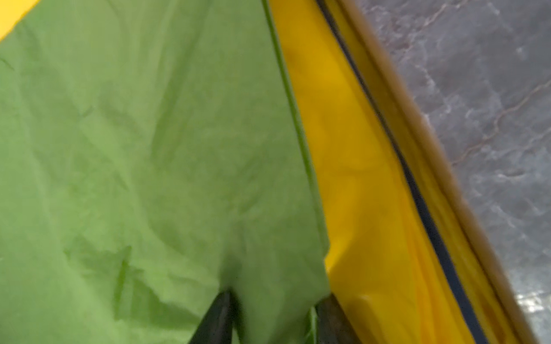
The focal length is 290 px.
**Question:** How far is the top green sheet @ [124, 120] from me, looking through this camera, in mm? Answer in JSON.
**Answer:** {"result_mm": 104}

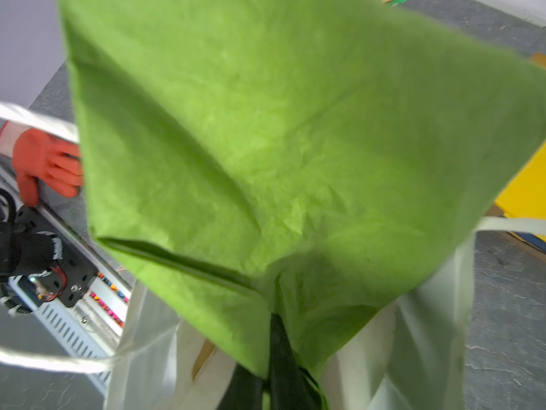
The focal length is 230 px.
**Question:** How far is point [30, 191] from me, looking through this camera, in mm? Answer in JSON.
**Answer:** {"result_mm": 406}

